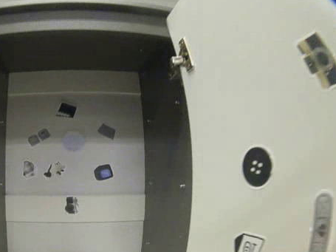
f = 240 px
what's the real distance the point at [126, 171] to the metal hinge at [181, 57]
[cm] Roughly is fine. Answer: 35 centimetres
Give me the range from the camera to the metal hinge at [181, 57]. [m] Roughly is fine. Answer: 0.36 metres
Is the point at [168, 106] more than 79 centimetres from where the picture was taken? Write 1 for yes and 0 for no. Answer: 0
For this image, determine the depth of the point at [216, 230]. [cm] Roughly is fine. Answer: 25 centimetres
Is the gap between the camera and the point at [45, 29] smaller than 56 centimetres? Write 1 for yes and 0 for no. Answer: 1
